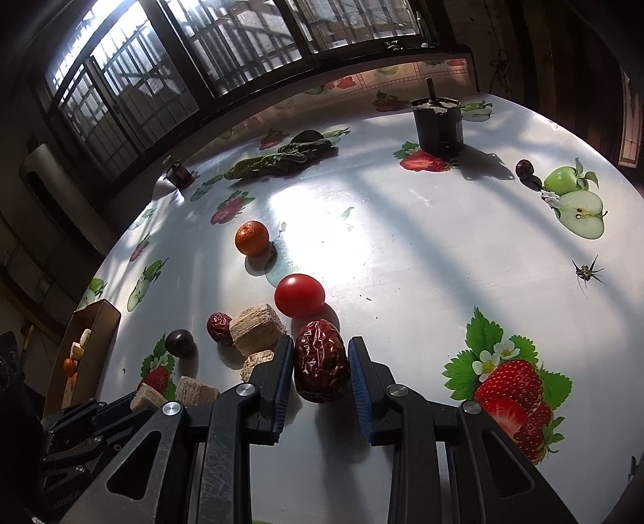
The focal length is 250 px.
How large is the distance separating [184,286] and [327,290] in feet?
0.57

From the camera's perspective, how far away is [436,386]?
0.357 ft

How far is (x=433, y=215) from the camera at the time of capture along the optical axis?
0.598 ft

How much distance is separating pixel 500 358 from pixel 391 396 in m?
0.08

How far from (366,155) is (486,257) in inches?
8.30

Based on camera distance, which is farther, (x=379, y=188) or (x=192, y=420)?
(x=379, y=188)

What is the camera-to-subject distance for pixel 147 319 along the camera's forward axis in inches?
9.63

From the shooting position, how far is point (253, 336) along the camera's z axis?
148 mm

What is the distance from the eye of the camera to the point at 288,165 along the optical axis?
0.33 m

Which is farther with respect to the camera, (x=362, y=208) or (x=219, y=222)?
(x=219, y=222)

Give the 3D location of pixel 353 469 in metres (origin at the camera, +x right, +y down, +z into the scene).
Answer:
(0.018, 0.097, 0.097)

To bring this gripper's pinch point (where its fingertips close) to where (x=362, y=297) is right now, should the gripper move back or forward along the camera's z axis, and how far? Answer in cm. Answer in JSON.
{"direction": "forward", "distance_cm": 3.2}

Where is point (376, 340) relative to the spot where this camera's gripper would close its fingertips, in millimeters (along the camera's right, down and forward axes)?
(33, 0, 9)

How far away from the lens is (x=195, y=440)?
61 mm

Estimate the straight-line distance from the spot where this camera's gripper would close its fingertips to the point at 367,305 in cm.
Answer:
4.5

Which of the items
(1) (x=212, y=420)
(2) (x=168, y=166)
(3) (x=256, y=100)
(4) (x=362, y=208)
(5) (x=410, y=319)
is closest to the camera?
(1) (x=212, y=420)

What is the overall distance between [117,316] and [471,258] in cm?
43.1

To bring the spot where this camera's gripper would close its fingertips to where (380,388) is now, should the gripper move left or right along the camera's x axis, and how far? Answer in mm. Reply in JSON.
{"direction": "right", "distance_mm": 21}

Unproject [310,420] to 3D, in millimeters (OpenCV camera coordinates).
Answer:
(-4, 79, 122)

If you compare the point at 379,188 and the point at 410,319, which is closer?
the point at 410,319

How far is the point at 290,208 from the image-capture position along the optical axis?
0.864ft

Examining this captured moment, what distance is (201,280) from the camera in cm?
24.5

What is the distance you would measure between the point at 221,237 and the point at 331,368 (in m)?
0.23

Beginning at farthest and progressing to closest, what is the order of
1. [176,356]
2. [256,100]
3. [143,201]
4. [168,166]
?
[143,201], [256,100], [168,166], [176,356]

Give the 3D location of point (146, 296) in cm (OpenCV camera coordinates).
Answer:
(-23.4, 2.5, 27.9)

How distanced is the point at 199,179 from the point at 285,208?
0.41 metres

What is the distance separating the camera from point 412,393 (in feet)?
0.24
